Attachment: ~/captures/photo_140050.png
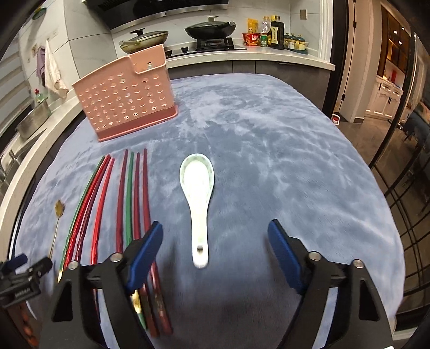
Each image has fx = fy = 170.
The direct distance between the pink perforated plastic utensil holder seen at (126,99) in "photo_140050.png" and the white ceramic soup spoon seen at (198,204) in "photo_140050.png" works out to 23.1 centimetres.
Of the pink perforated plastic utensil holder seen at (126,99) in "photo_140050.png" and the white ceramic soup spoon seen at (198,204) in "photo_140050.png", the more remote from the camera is the pink perforated plastic utensil holder.
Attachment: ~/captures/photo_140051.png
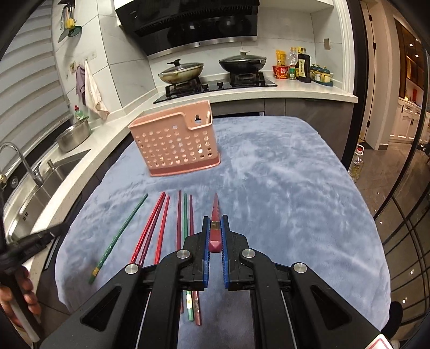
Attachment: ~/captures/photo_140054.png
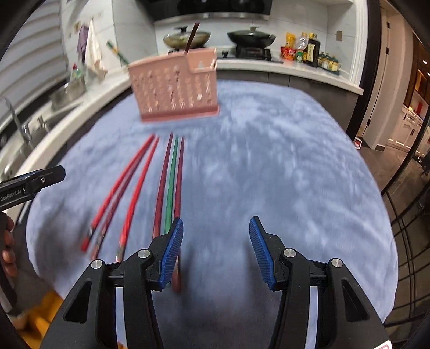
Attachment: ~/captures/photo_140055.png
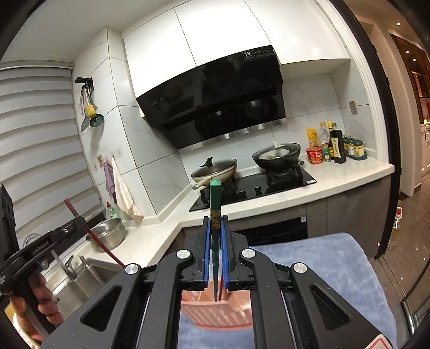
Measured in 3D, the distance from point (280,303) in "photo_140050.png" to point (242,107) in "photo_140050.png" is 29.7 centimetres.
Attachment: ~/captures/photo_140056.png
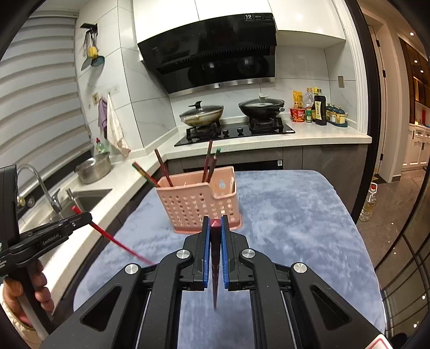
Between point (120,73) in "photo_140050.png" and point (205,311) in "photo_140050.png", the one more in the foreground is point (205,311) in "photo_140050.png".
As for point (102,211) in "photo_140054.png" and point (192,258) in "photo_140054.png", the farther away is point (102,211) in "photo_140054.png".
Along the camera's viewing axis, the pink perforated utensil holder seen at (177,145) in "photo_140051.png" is 35.1 centimetres out.
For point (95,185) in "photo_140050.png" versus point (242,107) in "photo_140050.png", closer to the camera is point (95,185) in "photo_140050.png".
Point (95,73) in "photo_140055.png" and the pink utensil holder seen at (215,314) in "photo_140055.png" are 139.3 centimetres apart.
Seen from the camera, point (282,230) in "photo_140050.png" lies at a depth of 9.9 centimetres.
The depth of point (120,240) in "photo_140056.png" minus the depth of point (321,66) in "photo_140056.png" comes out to -53.8 centimetres.
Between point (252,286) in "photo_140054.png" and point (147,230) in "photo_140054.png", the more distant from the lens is point (147,230) in "photo_140054.png".
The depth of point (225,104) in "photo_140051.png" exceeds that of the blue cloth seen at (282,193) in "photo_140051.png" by 53.5 centimetres.
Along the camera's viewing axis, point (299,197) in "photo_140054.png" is 18.7 centimetres out.
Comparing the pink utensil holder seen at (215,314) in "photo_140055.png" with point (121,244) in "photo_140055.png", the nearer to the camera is the pink utensil holder seen at (215,314) in "photo_140055.png".
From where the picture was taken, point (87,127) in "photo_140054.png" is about 43.3 centimetres away.
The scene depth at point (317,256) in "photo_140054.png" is 13.6 centimetres.
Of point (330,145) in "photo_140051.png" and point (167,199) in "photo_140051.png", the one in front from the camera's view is point (167,199) in "photo_140051.png".
